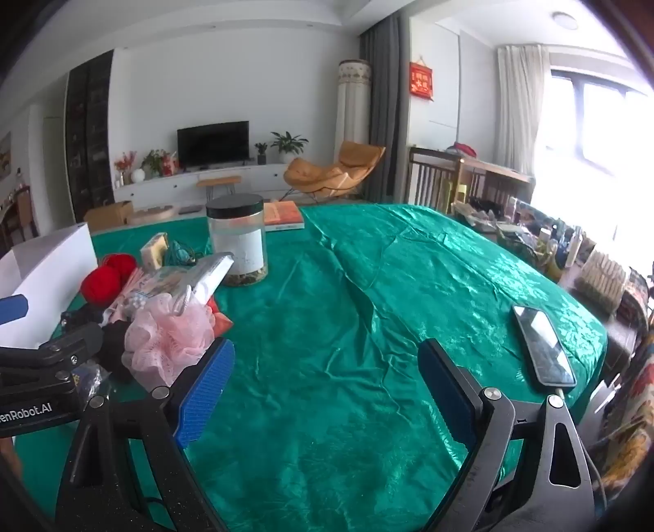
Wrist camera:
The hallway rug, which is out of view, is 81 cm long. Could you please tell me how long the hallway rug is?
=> The hallway rug is 81 cm long.
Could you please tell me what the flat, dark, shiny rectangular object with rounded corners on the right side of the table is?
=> A smartphone.
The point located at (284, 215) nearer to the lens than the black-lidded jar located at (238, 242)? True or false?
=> false
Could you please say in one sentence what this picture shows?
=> It shows a wide-angle view of a bright living room, with gripper jaws in front of a covered table that holds various household items.
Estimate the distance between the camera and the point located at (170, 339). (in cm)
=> 17 centimetres
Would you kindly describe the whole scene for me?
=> A table with a shiny green cover fills the middle of the view, with a jar, a white box and a pile of small items on its left side. Behind it is a living room with a television, potted plants and a tan lounge chair. Bright light comes in through a large window on the right.
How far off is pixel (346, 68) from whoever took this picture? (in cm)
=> 214 centimetres
